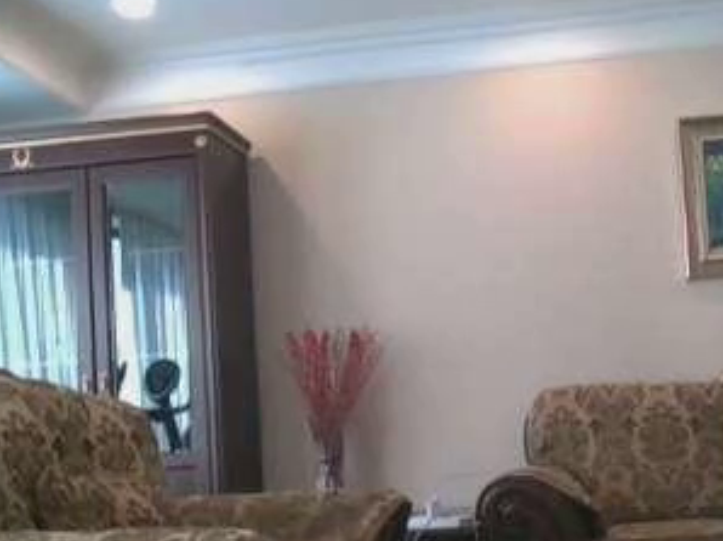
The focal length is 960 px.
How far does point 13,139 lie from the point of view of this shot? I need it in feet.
Approximately 13 ft.
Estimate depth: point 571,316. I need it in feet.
Approximately 13 ft.
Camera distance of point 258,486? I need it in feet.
Approximately 13 ft.
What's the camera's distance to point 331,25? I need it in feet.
Approximately 14 ft.
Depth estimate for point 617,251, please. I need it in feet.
Approximately 13 ft.
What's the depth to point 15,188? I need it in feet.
Approximately 13 ft.
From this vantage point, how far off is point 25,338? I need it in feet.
Approximately 13 ft.
